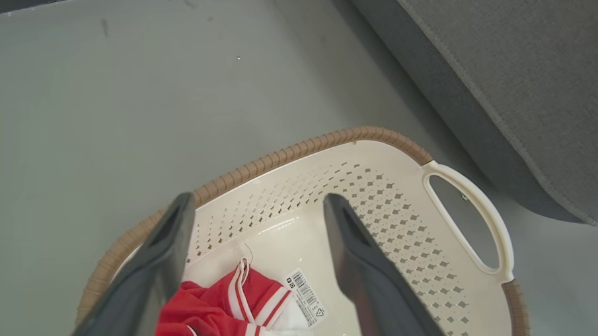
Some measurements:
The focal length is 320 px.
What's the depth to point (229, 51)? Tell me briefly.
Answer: It's 45.6 cm away.
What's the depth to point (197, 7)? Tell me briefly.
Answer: It's 46.5 cm away.
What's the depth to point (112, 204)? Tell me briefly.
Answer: It's 32.1 cm away.
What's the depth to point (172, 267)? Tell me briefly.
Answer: It's 8.6 cm away.
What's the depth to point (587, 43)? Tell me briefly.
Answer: It's 32.0 cm away.
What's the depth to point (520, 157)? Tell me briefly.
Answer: It's 39.6 cm away.
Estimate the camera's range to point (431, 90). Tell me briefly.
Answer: 46.8 cm.
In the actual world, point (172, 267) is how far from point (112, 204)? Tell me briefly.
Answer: Roughly 28.7 cm in a straight line.
